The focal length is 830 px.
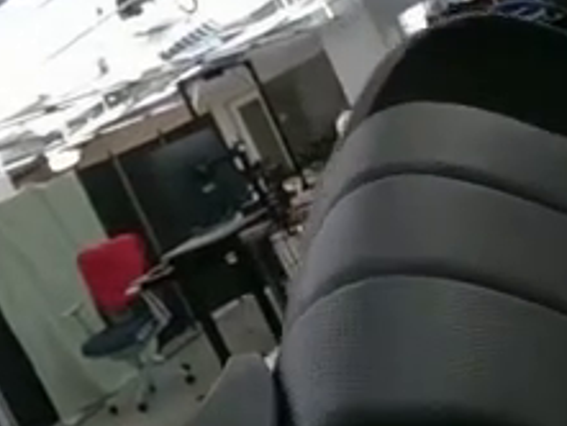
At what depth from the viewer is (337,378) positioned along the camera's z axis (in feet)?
0.291

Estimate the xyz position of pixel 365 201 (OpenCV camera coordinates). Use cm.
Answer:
(1.1, -0.1, 11.5)

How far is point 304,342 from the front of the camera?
0.098 metres

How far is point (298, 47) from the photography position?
5.540 metres

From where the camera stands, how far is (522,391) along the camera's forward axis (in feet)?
0.286

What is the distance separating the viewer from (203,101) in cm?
546.5

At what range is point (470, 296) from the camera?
97mm

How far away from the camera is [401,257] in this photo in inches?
4.05

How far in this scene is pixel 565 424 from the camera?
3.40 inches

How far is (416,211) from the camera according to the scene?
11.1 centimetres
